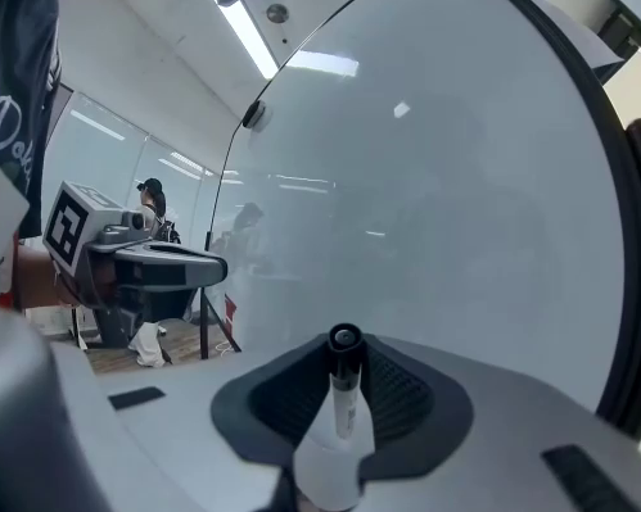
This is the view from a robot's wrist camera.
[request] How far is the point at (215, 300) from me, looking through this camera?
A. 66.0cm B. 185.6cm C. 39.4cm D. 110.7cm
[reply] A
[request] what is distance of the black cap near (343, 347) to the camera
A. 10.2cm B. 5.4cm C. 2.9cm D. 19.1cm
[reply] A
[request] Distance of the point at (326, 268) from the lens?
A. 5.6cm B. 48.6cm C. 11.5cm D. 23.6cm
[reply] D
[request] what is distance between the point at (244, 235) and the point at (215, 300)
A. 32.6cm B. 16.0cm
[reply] A
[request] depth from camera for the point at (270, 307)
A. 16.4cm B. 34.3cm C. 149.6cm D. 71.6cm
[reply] B
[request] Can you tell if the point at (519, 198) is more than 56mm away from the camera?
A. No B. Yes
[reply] B
